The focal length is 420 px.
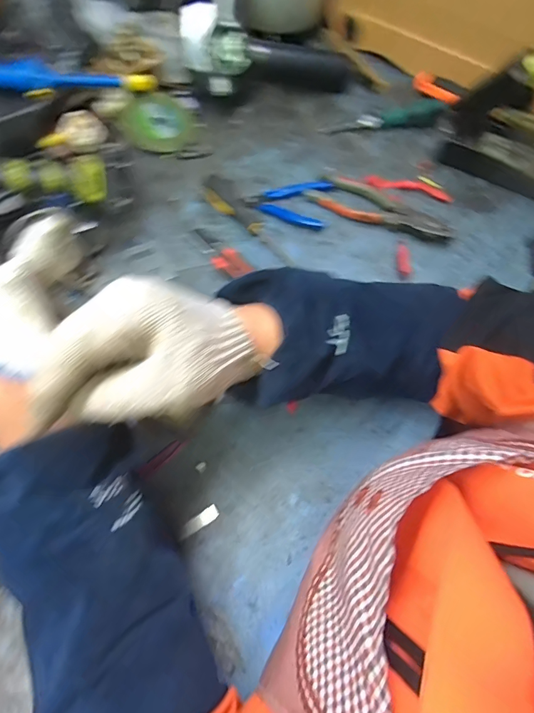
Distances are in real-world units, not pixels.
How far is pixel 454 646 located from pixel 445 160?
1.959ft

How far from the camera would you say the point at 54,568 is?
0.836ft

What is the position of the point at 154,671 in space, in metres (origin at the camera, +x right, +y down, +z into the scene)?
(-0.068, 0.193, 0.266)

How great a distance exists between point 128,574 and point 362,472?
0.229 m

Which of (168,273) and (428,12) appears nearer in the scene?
(168,273)

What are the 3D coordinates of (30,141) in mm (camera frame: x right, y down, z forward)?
(-327, -300, 580)

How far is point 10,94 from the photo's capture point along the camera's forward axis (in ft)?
1.746

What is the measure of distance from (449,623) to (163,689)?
0.193 m

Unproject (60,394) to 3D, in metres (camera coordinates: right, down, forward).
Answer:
(-0.107, 0.019, 0.222)

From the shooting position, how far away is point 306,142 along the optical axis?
2.019 feet

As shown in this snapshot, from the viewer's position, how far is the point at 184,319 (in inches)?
9.73

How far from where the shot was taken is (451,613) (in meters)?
0.168

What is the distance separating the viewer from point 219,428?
0.433 metres

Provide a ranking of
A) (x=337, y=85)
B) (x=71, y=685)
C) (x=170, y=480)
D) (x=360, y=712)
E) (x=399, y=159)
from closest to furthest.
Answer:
(x=360, y=712) → (x=71, y=685) → (x=170, y=480) → (x=399, y=159) → (x=337, y=85)

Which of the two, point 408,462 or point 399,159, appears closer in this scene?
point 408,462

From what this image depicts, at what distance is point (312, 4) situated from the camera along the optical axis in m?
0.679

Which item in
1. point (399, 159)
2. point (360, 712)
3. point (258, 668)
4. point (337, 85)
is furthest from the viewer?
point (337, 85)

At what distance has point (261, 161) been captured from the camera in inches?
23.27

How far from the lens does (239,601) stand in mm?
372

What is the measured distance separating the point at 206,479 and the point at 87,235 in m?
0.320

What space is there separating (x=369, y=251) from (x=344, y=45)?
1.481 ft

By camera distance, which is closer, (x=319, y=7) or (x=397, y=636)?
(x=397, y=636)

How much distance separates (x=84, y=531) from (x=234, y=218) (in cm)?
41.2
